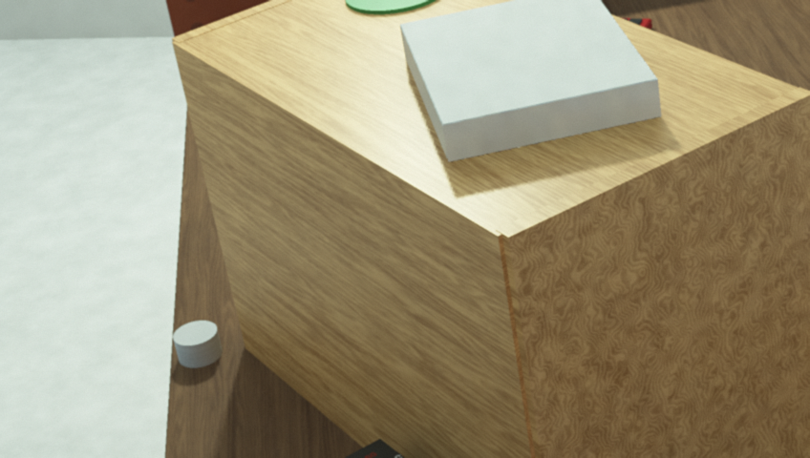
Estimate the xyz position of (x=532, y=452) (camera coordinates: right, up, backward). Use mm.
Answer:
(92, -162, -1277)

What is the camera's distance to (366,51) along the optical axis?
4.901 feet

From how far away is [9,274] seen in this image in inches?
135.46

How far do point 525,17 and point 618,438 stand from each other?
1.149 ft

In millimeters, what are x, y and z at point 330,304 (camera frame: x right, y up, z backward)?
(-64, -65, -1500)

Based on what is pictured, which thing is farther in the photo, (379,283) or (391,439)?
(391,439)

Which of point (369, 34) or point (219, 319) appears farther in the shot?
point (219, 319)

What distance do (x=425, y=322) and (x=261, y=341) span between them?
1.246 feet

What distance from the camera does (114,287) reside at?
333.0 centimetres

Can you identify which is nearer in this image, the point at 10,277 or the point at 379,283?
the point at 379,283

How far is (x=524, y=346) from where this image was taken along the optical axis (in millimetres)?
1226

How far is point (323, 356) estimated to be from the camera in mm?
1562

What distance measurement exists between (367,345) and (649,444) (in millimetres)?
262

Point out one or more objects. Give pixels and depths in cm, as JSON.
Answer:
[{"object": "cylinder", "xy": [198, 343], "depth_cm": 171.0}]

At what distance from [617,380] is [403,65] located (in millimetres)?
336

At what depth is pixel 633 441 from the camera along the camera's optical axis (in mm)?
1321

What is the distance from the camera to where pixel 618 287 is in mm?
1256

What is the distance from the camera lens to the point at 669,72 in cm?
136.6
